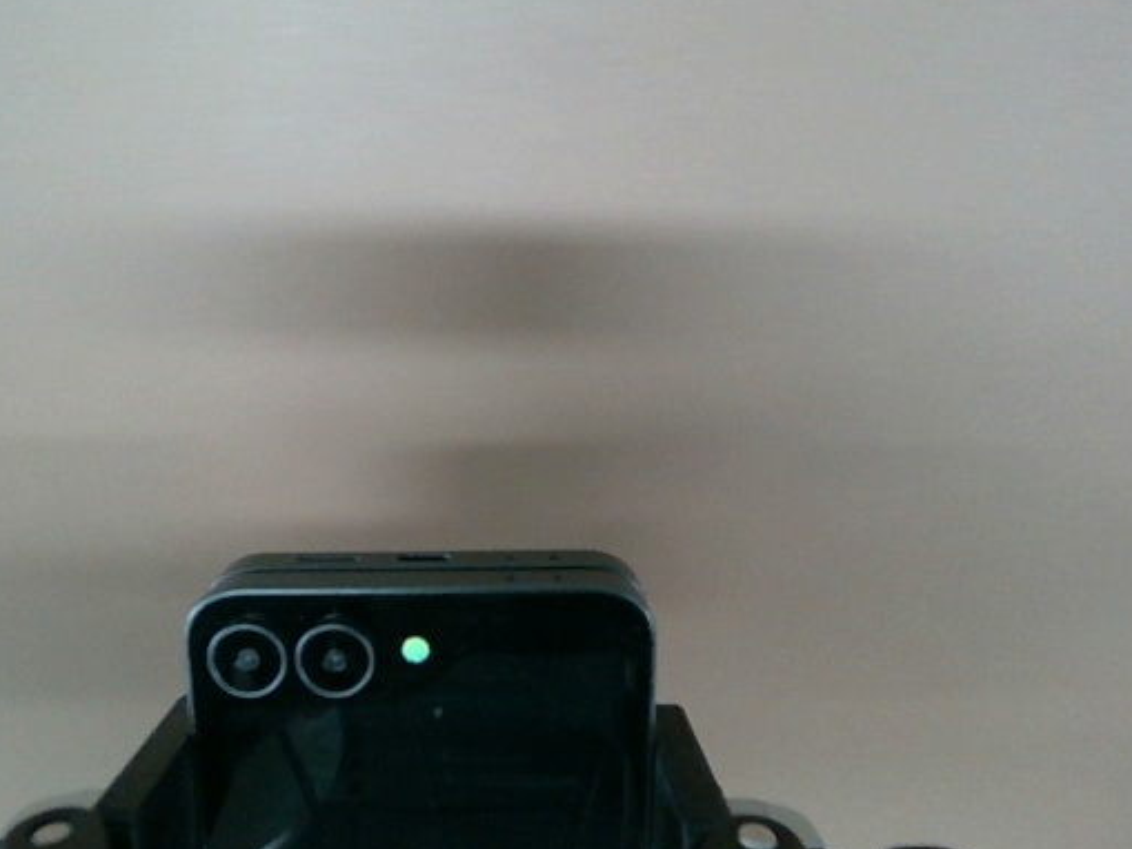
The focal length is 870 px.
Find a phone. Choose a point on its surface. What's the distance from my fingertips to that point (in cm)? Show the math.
Where the fingertips would meet: at (431, 733), depth ≈ 16.4 cm
Phone: at (421, 725), depth ≈ 12.9 cm
Forward = object depth − fingertip depth = 12.9 − 16.4 = -3.5 cm
Right of the fingertips ≈ 0.1 cm
Down from the fingertips ≈ -1.4 cm
Total distance = √(forward² + right² + down²) = √((-3.5)² + 0.1² + (-1.4)²) = 3.8 cm
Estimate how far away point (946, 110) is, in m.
0.237
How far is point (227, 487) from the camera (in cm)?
26.1
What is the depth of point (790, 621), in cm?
28.5
